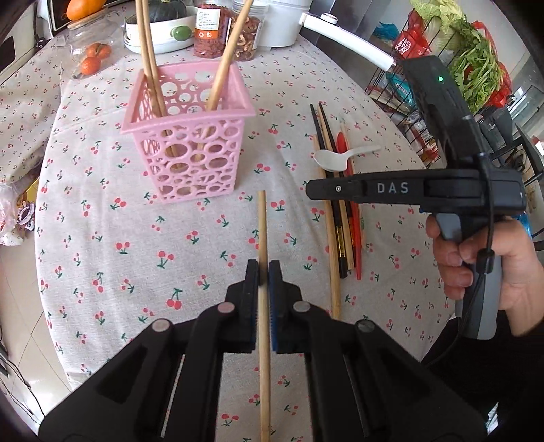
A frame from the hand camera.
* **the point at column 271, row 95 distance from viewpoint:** 27.5 centimeters
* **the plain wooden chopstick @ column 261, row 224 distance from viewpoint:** 13.9 centimeters
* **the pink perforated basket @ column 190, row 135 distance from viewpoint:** 11.3 centimeters
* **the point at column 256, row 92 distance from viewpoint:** 27.1 centimeters
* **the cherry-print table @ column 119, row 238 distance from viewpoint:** 15.6 centimeters
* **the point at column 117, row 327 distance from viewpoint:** 12.5 centimeters
